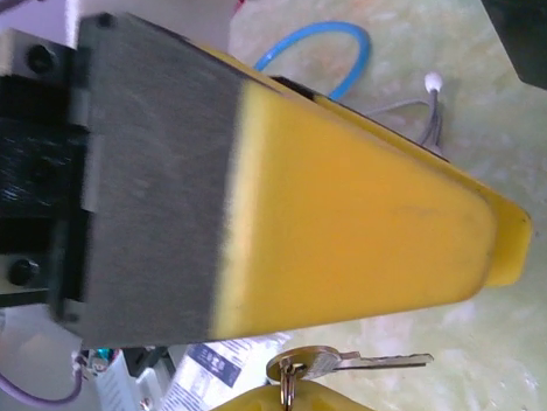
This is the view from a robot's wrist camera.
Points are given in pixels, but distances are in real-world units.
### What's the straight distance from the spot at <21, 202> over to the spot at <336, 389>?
8.5in.

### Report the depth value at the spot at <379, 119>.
13.4in.

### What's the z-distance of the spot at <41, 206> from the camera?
3.5in.

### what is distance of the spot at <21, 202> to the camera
3.5in.

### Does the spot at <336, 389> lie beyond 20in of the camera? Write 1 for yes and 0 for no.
0

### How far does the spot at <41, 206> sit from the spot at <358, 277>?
2.6in.

